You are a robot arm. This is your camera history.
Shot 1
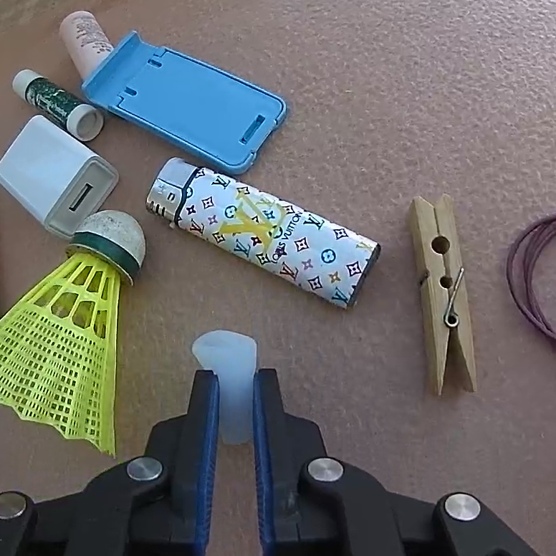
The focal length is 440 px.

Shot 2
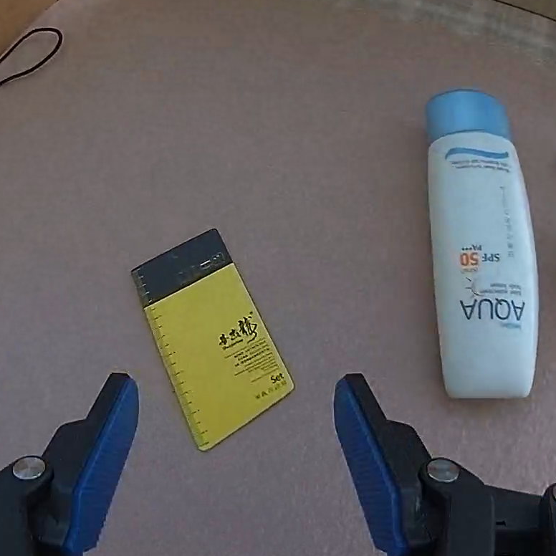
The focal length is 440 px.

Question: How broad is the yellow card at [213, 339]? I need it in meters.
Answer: 0.050 meters

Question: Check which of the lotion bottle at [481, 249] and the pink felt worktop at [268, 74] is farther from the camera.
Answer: the pink felt worktop

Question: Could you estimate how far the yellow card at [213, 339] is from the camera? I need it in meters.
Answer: 0.199 meters

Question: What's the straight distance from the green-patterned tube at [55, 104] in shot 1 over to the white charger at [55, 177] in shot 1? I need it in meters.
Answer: 0.048 meters

